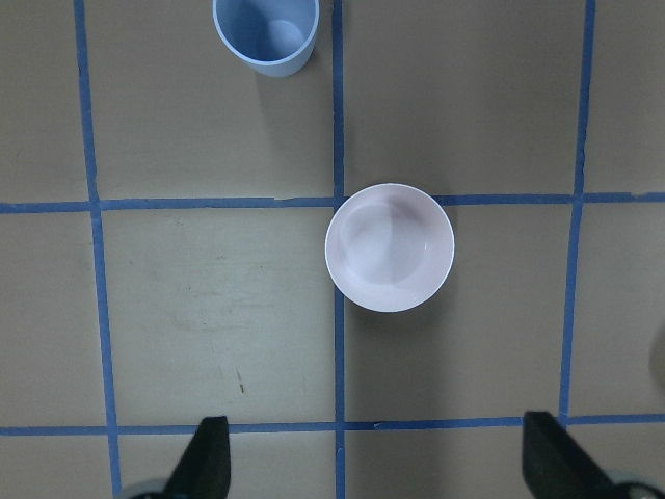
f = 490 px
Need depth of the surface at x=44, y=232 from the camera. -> From the viewpoint of this photo, the surface at x=44, y=232 is 18.6 inches away.
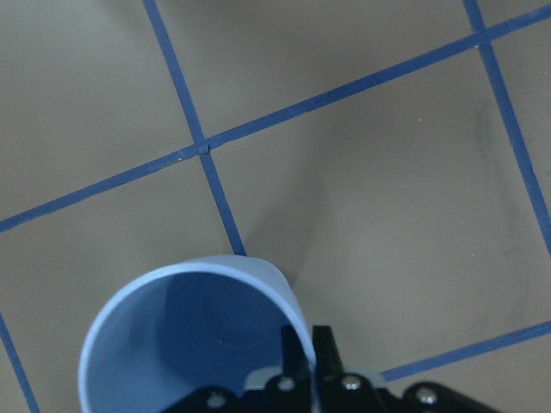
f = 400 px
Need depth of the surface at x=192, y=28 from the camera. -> From the viewpoint of this photo, the surface at x=192, y=28 is 13.2 inches away.
